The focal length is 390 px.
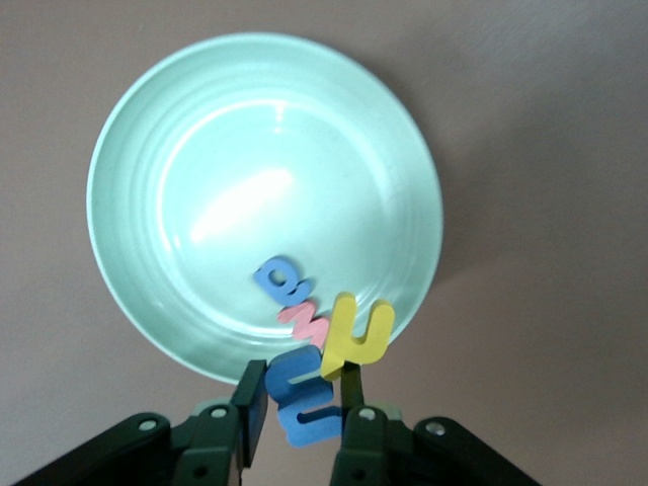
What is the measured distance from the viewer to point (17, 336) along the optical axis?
0.278 meters

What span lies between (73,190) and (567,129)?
0.298 m

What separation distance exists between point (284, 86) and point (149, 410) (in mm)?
245

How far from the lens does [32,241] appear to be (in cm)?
25.8

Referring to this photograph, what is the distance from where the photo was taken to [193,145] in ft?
0.749

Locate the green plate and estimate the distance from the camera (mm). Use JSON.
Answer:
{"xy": [223, 182], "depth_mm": 234}

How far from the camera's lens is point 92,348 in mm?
276

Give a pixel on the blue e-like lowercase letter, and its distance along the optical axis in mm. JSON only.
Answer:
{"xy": [304, 405], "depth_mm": 149}

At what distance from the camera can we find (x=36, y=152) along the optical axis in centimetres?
24.2

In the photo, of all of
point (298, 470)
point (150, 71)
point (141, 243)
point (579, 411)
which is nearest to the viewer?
point (150, 71)

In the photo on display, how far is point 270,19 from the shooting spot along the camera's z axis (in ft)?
0.700

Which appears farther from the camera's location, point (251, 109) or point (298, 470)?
point (298, 470)

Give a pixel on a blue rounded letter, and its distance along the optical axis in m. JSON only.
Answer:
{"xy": [275, 275], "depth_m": 0.244}

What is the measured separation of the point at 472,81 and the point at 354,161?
0.253 ft

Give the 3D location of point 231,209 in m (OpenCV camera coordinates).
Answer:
(-0.058, -0.023, 0.238)

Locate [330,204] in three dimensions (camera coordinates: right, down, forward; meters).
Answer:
(0.002, -0.026, 0.232)

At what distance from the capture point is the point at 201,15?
0.707ft

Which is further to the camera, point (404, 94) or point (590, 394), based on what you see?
point (590, 394)

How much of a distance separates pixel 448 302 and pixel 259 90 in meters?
0.169

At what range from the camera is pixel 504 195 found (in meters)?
0.229
